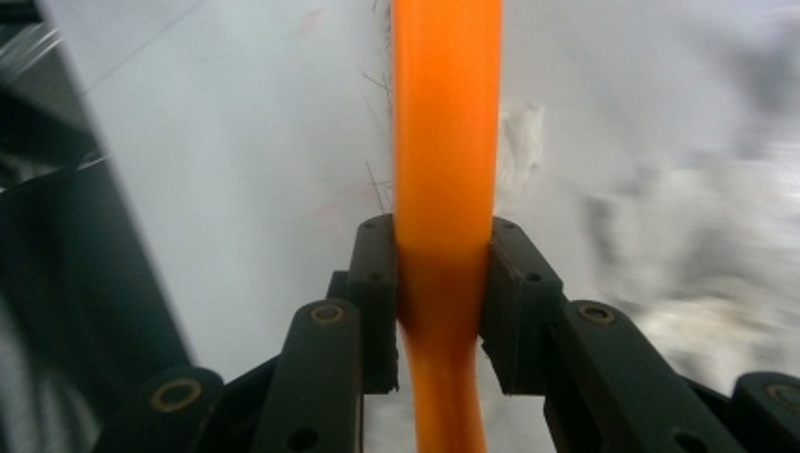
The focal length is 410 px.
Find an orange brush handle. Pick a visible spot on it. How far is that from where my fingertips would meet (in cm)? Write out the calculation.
Where the fingertips would meet: at (431, 250), depth ≈ 11.2 cm
Orange brush handle: at (446, 29), depth ≈ 8.0 cm
Ahead = object depth - fingertip depth = 8.0 - 11.2 = -3.2 cm
Right of the fingertips ≈ 0.0 cm
Down from the fingertips ≈ -4.5 cm
Straight-line distance = sqrt(ahead^2 + right^2 + down^2) = sqrt((-3.2)^2 + 0.0^2 + (-4.5)^2) = 5.5 cm
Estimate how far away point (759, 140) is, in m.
0.13
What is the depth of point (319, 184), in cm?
17.2
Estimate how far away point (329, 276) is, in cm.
17.1
